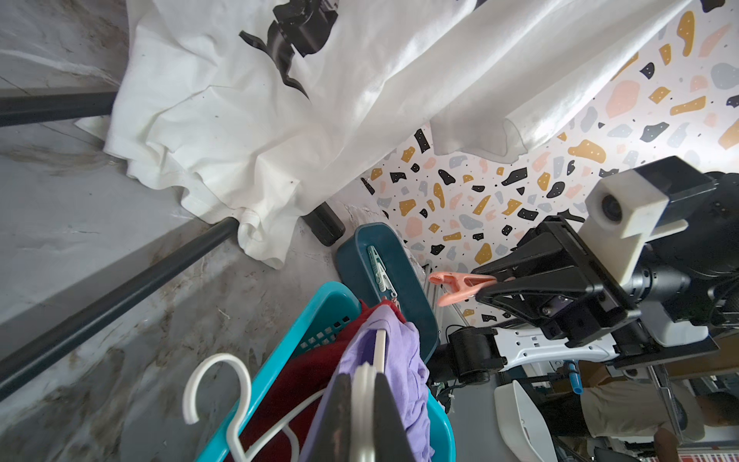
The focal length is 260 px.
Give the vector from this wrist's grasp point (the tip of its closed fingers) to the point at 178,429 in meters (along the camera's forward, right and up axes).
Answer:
(0.122, -0.157, -0.097)

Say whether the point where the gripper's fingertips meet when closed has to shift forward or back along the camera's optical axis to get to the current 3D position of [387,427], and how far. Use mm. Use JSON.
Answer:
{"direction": "back", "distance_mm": 28}

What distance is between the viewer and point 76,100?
23.3 cm

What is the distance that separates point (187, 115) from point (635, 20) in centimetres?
42.9

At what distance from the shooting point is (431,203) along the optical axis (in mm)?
723

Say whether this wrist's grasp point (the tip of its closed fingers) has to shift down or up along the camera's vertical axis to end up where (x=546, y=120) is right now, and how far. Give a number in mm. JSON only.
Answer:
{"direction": "up", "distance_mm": 152}

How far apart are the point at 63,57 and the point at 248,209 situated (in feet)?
0.74

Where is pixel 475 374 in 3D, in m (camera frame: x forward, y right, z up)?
(0.458, 0.196, -0.221)

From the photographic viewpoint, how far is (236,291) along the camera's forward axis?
30.3 centimetres

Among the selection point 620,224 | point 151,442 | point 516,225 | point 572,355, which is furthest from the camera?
point 516,225

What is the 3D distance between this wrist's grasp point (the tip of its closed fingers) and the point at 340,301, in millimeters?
192

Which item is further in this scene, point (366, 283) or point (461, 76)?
point (366, 283)

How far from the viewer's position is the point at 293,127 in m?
0.33

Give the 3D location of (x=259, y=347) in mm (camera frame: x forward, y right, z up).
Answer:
(297, -120, -115)

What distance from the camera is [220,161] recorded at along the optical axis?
0.33 meters

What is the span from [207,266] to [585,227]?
0.37m

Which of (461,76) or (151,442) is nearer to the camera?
(151,442)

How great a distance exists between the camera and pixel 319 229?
17.45 inches

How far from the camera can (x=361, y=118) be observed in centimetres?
28.1

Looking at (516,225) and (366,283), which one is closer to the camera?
(366,283)

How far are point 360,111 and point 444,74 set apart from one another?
0.294 feet

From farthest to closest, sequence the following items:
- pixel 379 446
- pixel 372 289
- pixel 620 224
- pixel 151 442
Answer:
pixel 372 289 → pixel 151 442 → pixel 620 224 → pixel 379 446

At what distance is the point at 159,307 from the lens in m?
0.24

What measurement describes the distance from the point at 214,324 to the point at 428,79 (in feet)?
1.06

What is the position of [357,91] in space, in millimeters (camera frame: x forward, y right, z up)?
(260, -7, 141)

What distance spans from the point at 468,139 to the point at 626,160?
524mm

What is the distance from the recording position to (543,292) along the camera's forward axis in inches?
8.23
